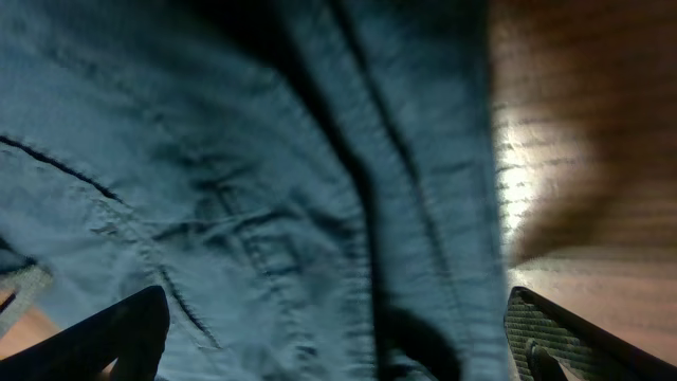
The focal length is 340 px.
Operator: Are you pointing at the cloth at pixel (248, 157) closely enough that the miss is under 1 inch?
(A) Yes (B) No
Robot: B
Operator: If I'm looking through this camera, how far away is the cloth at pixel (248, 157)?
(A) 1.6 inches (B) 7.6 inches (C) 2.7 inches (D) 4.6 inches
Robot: D
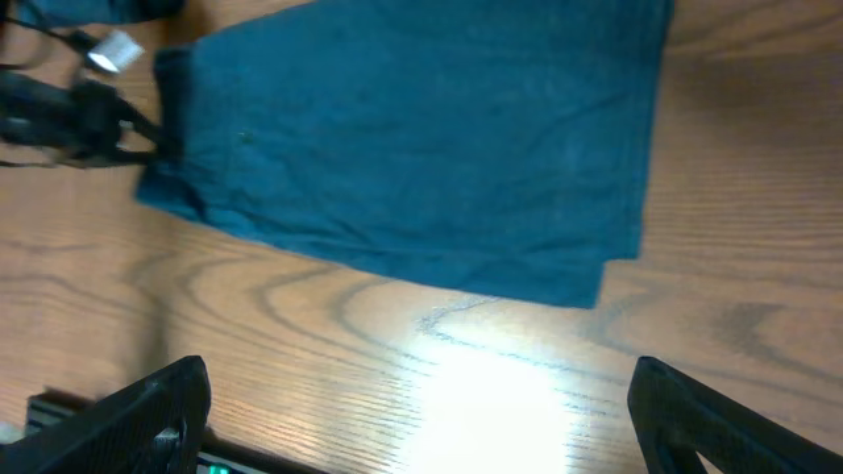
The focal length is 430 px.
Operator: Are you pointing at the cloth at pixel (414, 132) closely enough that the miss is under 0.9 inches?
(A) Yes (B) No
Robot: A
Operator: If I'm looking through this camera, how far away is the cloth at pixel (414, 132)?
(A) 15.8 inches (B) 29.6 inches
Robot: A
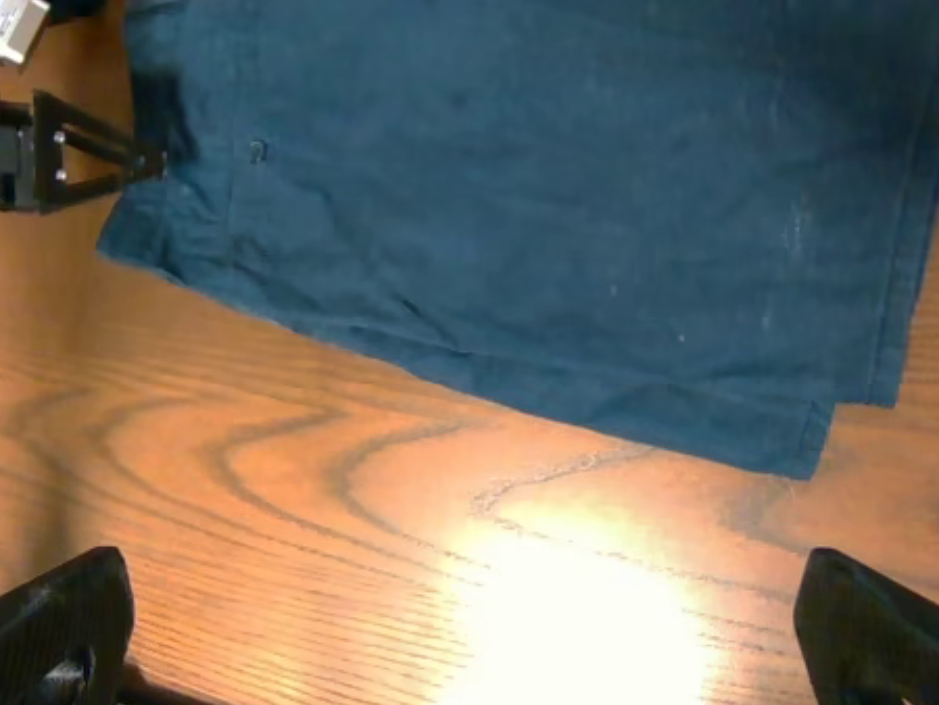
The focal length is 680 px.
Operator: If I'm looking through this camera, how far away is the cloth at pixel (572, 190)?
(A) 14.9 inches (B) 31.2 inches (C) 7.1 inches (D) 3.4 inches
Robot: A
